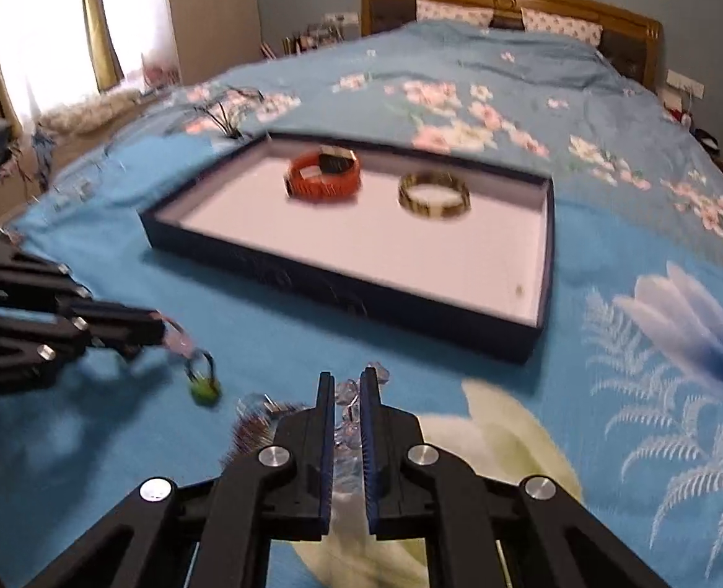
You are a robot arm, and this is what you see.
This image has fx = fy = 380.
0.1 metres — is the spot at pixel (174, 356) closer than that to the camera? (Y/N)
N.
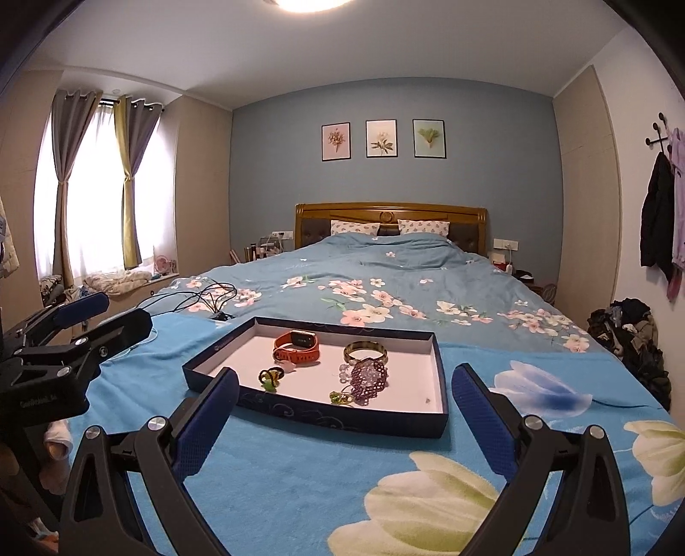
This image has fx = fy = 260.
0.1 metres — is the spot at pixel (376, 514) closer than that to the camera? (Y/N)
N.
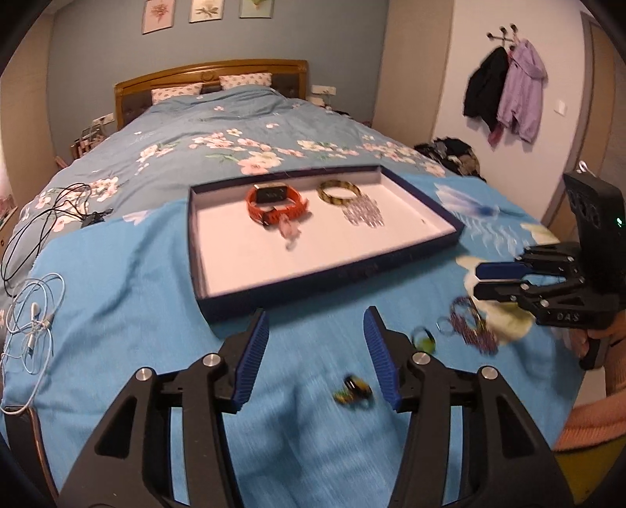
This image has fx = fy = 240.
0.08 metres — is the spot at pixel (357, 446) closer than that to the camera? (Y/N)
N.
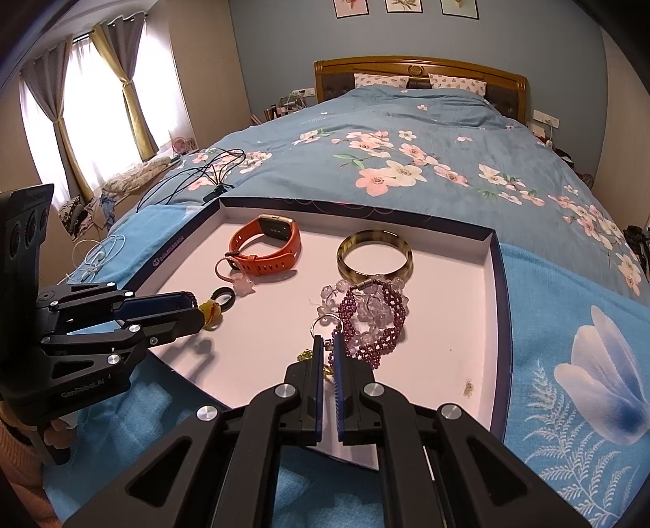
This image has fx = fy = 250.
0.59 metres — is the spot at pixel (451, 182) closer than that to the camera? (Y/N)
Y.
